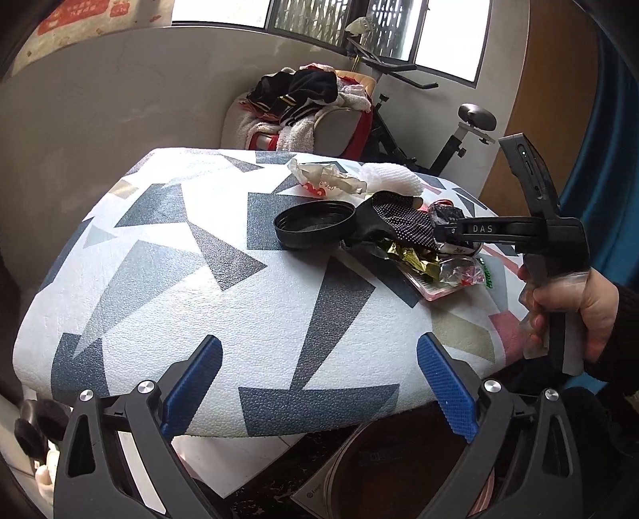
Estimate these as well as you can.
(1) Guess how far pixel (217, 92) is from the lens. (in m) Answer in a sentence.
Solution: From the viewpoint of this photo, pixel (217, 92) is 0.905 m away.
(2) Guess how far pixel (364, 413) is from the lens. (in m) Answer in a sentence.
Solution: From the viewpoint of this photo, pixel (364, 413) is 0.155 m away.
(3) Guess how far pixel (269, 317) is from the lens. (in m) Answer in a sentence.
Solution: From the viewpoint of this photo, pixel (269, 317) is 0.199 m away.
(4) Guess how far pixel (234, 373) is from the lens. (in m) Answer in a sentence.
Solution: From the viewpoint of this photo, pixel (234, 373) is 0.156 m away.
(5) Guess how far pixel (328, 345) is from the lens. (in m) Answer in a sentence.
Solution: From the viewpoint of this photo, pixel (328, 345) is 0.189 m away.
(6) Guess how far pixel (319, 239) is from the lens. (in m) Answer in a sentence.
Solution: From the viewpoint of this photo, pixel (319, 239) is 0.247 m away.
